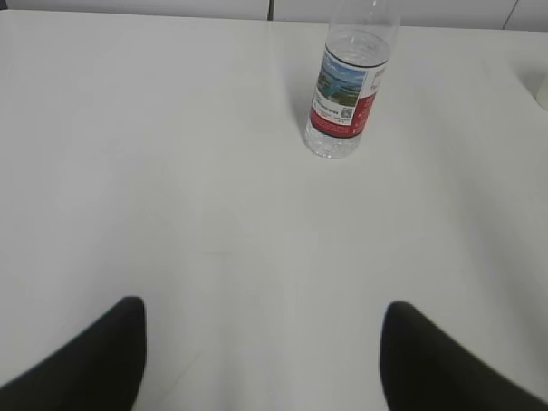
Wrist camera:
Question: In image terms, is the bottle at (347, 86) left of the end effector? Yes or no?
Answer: No

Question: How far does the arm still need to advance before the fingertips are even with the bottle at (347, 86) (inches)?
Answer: About 12.9 in

